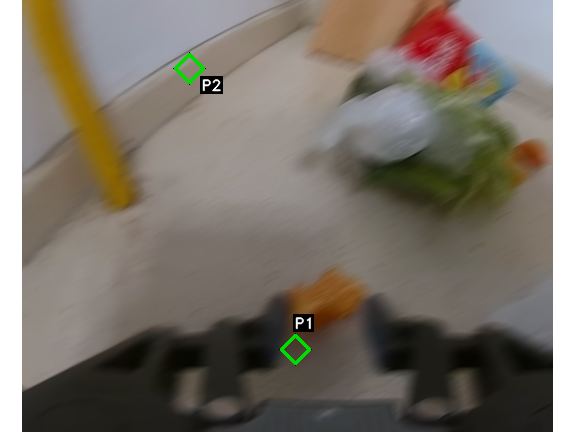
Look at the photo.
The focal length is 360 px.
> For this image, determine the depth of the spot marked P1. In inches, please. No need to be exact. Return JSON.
{"estimate_in": 7}
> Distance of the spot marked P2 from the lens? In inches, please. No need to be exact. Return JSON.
{"estimate_in": 11}
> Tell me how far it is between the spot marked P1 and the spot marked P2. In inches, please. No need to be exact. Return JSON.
{"estimate_in": 9}
